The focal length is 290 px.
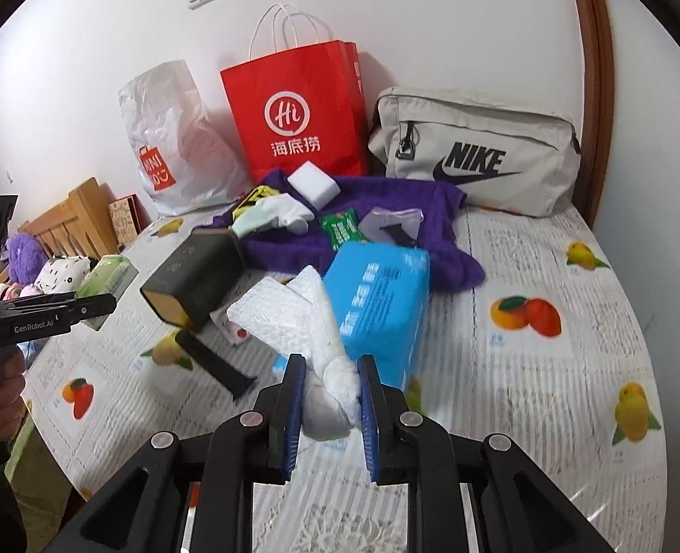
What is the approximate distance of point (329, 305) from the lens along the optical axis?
0.14m

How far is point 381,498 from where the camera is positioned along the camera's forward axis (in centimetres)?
15.9

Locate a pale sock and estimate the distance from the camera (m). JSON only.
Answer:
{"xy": [273, 215], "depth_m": 0.396}

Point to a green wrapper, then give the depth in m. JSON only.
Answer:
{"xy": [342, 227], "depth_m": 0.406}

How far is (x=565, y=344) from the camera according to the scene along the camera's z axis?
0.22 metres

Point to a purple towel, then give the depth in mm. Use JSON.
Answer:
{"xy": [401, 203], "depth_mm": 442}

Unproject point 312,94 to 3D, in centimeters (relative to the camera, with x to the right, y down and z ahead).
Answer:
(-4.3, -30.5, 42.3)

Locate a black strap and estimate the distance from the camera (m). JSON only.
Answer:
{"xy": [214, 362], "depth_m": 0.271}

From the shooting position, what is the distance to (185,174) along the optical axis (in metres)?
0.48

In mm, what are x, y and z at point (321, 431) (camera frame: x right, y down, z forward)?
(-7, 61, 105)

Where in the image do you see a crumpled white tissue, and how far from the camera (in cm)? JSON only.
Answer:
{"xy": [321, 360], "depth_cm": 11.7}

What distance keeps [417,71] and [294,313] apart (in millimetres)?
552

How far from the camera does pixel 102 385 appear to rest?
256mm

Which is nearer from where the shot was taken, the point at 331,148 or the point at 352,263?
the point at 352,263

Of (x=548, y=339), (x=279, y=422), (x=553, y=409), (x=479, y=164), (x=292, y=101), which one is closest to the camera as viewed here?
(x=279, y=422)

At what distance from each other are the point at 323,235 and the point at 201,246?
167mm

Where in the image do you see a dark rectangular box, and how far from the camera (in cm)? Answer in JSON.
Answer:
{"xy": [195, 279], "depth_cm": 29.3}

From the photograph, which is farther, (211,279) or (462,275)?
(211,279)

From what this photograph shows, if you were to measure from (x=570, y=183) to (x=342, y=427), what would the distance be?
0.53m

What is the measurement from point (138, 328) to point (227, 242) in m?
0.18

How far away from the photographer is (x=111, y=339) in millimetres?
315

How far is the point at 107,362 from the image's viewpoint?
28.3 centimetres

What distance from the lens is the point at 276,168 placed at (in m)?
0.52
